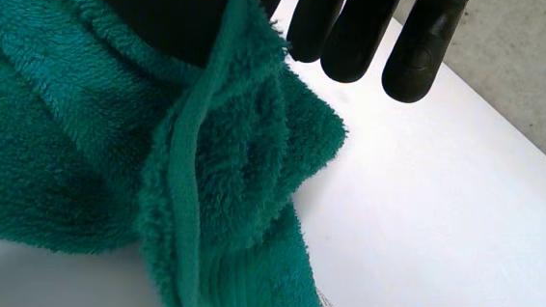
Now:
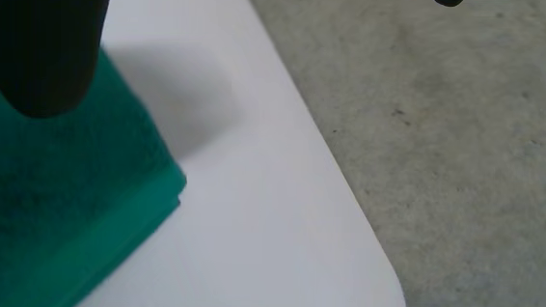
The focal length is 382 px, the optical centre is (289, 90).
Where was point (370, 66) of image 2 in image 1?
out of view
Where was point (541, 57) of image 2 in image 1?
out of view
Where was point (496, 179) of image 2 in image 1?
out of view
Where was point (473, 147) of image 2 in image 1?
out of view
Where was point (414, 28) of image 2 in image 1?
out of view
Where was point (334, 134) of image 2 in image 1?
[531, 128]
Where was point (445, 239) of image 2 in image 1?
out of view
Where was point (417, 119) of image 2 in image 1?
out of view
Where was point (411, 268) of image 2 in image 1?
out of view
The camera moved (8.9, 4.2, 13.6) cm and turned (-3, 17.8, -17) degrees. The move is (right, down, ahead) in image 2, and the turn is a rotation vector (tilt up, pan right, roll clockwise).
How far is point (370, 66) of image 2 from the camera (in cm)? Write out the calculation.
Same point in image 1: out of view, so can't triangulate
Estimated depth ≈ 49.4 cm
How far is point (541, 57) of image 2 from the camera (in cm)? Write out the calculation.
Same point in image 1: out of view, so can't triangulate
Estimated depth ≈ 43.4 cm
